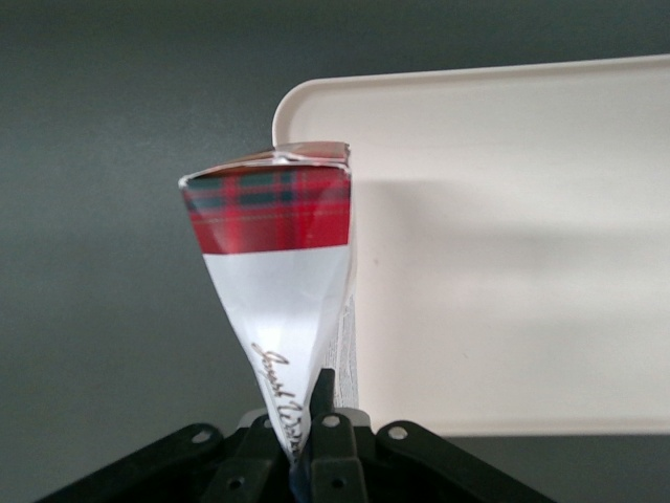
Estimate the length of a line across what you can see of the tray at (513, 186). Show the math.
Real span ≈ 26.8 cm
Edge pixels: (471, 70), (475, 434)
Apparent span = √((475 − 471)² + (434 − 70)²) = 364 px
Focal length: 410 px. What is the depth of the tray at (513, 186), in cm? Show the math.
Depth = focal length × real span ÷ apparent span = 410 × 26.8 ÷ 364 = 30.2 cm
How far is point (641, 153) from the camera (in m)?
0.28
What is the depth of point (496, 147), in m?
0.28
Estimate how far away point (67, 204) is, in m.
0.31
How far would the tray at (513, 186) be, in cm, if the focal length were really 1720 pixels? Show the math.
Depth = focal length × real span ÷ apparent span = 1720 × 26.8 ÷ 364 = 126.6 cm
